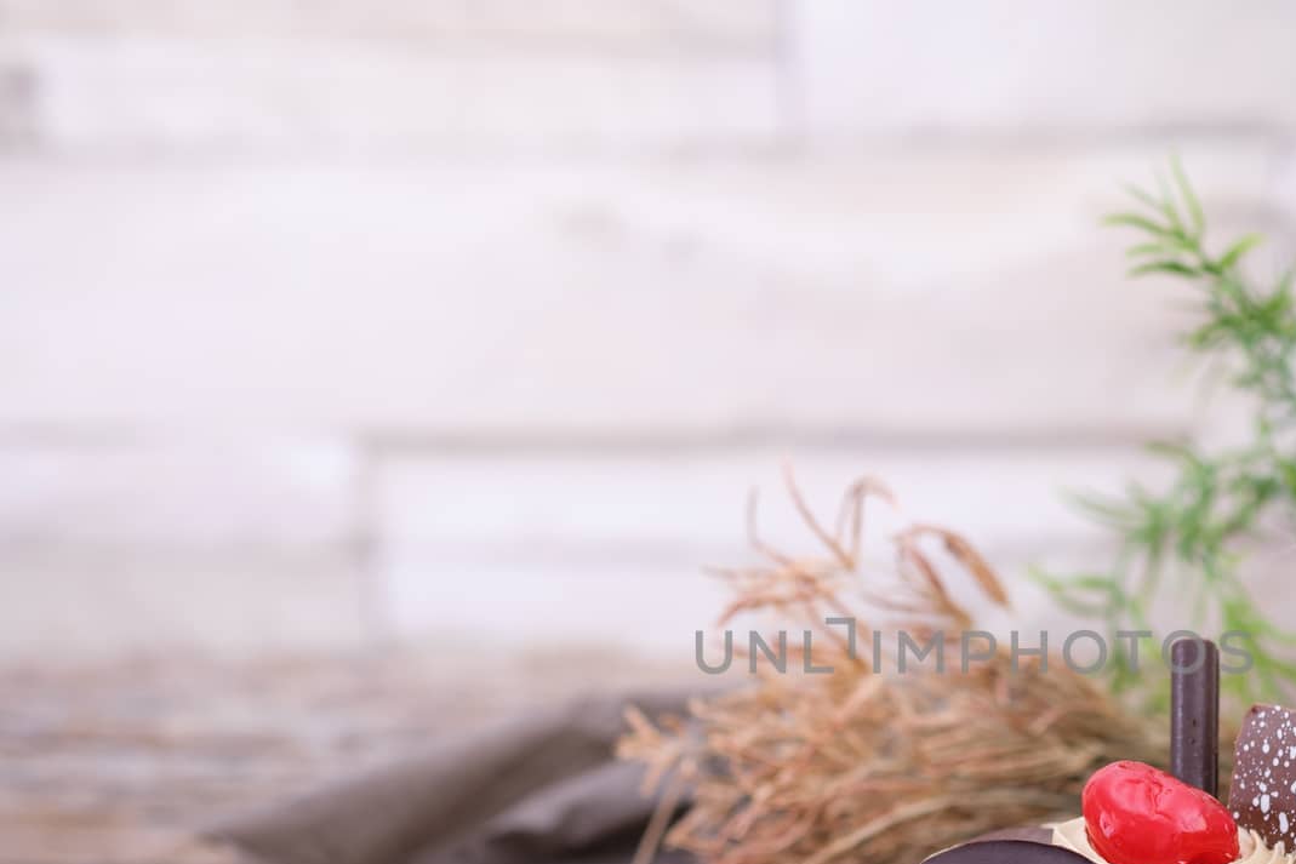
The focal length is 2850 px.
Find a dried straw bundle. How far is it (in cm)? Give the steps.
Pixel: (868, 727)
Opposite edges: (662, 797), (1092, 681)
Apparent size = sqrt((1092 - 662)**2 + (797 - 681)**2) = 445 px
True size ~ 7.9 cm
Distance from the camera = focal length * true size / apparent size = 2850 * 7.9 / 445 = 50.6 cm
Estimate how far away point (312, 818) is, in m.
0.546
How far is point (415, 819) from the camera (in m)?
0.563
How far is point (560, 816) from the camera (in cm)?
55.7
